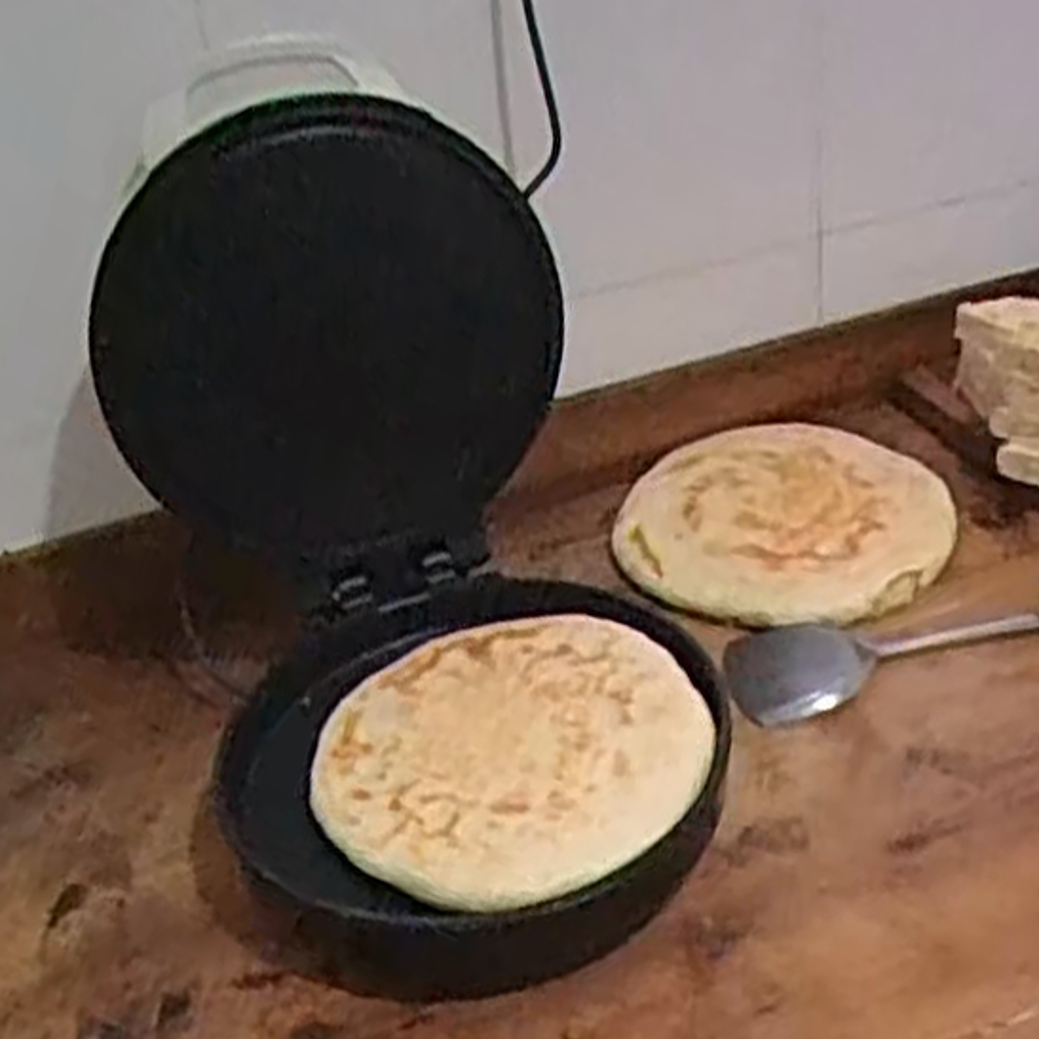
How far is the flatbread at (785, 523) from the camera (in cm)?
106.8
